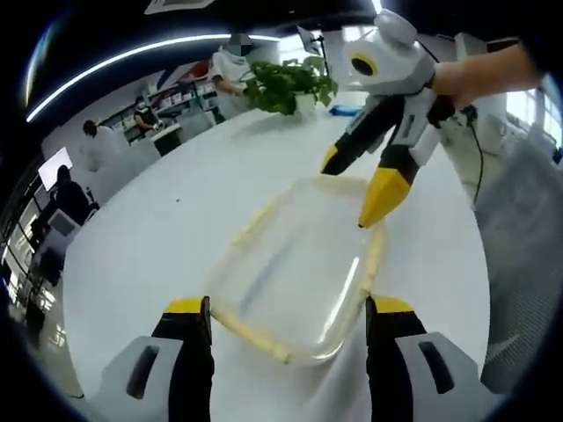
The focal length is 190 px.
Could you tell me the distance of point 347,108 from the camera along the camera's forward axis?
71.0 cm

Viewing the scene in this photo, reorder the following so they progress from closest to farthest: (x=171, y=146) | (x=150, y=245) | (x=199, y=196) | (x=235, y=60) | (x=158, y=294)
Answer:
(x=158, y=294) < (x=150, y=245) < (x=199, y=196) < (x=235, y=60) < (x=171, y=146)

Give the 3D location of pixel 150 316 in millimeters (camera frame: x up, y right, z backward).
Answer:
(-141, -183, -171)

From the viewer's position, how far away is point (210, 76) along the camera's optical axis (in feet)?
3.798

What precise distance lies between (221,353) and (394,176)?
0.722ft

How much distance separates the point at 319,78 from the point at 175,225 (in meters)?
0.717

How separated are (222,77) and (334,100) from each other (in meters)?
0.919

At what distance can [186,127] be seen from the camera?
193.2cm

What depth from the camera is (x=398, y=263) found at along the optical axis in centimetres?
18.3

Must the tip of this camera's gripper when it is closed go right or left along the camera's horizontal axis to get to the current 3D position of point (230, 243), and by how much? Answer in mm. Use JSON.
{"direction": "left", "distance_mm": 79}

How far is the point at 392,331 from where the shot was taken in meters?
0.060

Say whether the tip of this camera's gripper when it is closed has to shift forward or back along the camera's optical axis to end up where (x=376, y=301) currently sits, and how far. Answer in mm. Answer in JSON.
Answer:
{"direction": "back", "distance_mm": 33}

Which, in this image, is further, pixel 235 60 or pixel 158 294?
pixel 235 60

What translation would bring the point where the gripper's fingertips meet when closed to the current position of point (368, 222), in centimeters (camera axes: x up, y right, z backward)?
(4.2, 6.3, -0.7)

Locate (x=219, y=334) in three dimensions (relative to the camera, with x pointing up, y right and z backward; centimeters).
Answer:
(-12.8, -7.0, -15.4)

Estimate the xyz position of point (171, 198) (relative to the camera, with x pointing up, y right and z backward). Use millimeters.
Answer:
(32, -288, -403)

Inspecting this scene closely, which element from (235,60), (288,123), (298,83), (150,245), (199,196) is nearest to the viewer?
(150,245)

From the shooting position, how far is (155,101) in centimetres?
326.6

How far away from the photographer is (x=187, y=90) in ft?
9.813

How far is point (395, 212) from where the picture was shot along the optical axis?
244mm

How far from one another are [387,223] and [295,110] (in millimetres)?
594

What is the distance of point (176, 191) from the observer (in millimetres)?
428

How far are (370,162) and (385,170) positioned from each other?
0.273 m

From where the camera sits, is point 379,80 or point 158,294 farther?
point 158,294

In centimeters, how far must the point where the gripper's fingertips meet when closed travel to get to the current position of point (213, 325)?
11.3

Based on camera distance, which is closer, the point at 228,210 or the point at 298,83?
the point at 228,210

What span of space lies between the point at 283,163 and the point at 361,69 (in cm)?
29.6
